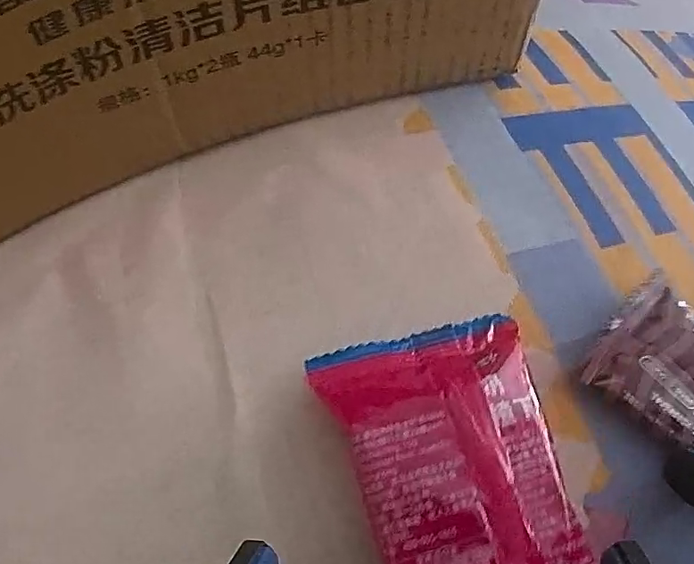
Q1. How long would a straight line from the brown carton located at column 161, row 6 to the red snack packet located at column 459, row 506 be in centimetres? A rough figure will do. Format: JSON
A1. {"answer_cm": 15}

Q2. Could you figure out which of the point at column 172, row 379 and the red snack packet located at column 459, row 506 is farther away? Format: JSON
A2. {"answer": "point at column 172, row 379"}

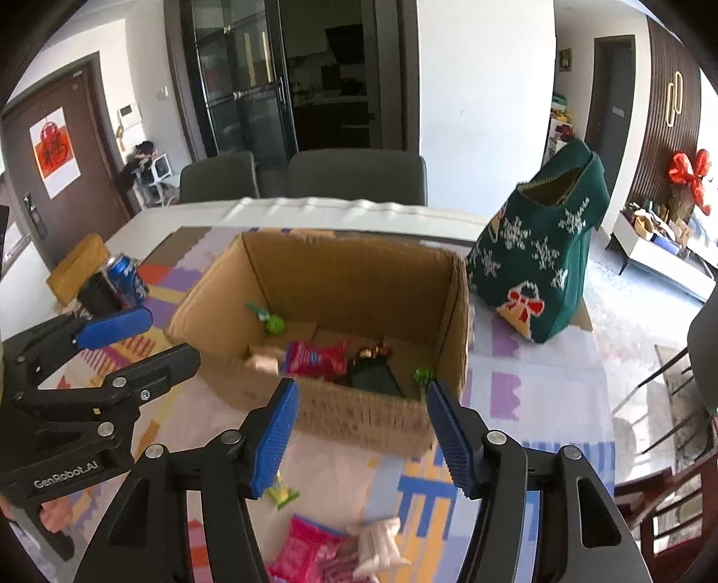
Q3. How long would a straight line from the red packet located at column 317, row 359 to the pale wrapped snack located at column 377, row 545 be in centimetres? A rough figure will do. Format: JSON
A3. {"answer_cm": 19}

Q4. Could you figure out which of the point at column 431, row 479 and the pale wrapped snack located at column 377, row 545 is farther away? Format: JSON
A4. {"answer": "point at column 431, row 479"}

